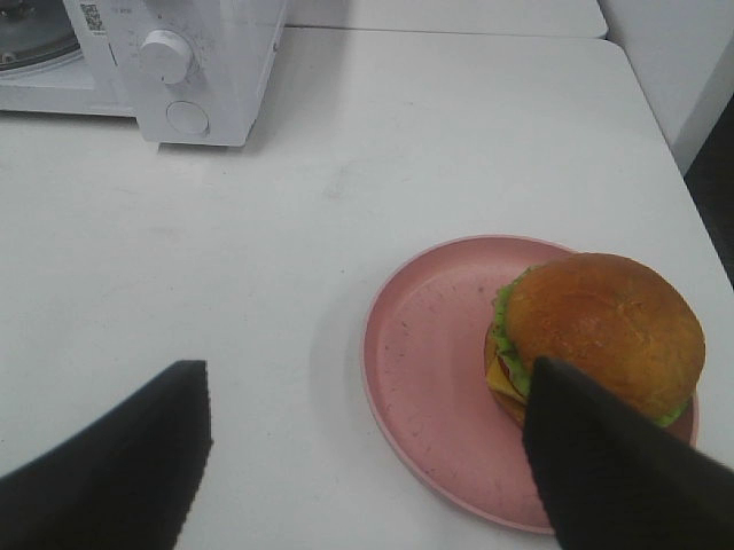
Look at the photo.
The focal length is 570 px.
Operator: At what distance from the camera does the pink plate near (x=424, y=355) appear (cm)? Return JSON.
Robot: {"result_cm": 39.6}
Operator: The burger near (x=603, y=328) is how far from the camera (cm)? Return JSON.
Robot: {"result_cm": 29.7}
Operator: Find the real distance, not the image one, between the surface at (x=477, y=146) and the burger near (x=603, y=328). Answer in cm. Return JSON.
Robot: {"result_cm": 29.4}
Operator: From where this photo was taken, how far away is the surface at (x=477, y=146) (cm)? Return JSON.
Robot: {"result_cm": 55.4}
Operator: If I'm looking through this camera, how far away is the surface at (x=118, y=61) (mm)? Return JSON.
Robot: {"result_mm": 458}
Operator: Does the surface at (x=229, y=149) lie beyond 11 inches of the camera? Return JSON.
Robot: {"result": true}
